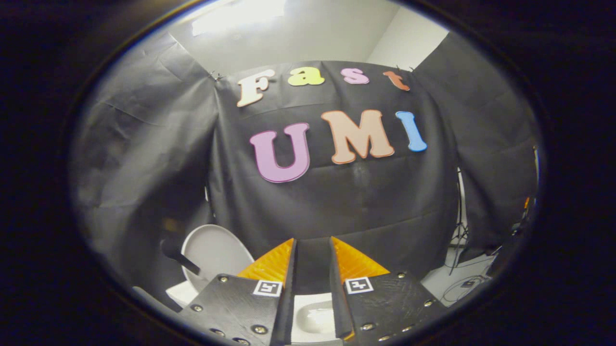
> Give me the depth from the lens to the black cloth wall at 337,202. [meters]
0.734
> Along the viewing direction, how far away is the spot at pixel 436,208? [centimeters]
69.2
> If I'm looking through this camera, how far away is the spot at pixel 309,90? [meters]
0.832
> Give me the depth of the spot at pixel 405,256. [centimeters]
65.2
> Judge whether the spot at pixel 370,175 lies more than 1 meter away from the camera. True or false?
false
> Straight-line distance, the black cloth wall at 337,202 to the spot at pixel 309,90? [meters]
0.776
